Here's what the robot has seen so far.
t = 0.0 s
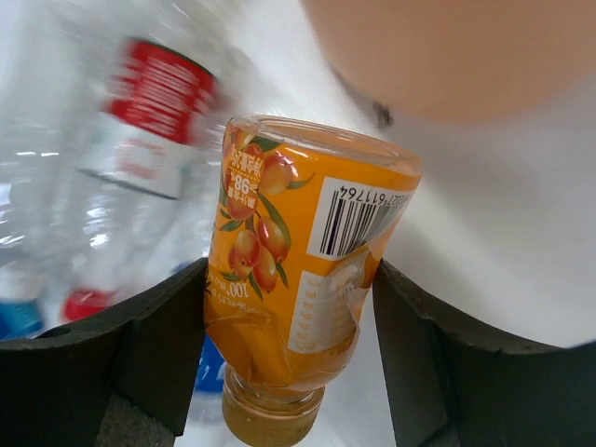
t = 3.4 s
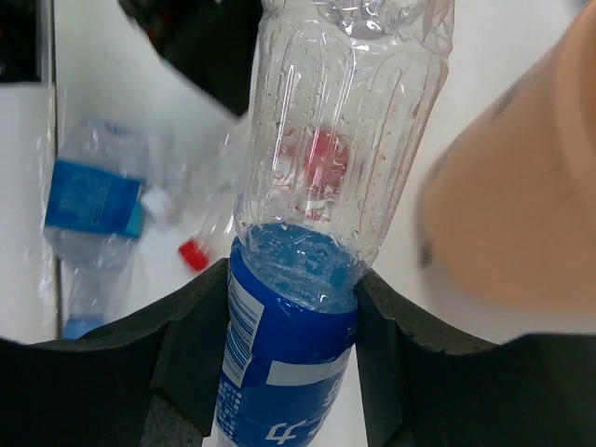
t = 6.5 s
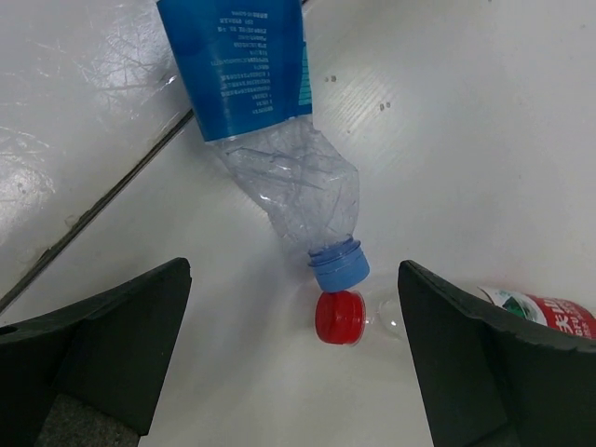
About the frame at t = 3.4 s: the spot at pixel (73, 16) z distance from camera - 42 centimeters
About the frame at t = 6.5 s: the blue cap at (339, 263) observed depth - 21 centimeters
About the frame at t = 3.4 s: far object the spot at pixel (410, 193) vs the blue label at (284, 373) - The spot at pixel (410, 193)
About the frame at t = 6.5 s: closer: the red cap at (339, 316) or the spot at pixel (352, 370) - The red cap at (339, 316)
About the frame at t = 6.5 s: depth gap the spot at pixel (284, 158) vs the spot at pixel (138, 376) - 10 centimeters
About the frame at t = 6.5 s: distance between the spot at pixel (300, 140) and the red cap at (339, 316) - 10 centimeters
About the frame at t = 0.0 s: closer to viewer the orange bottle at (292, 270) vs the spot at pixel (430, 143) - The orange bottle at (292, 270)
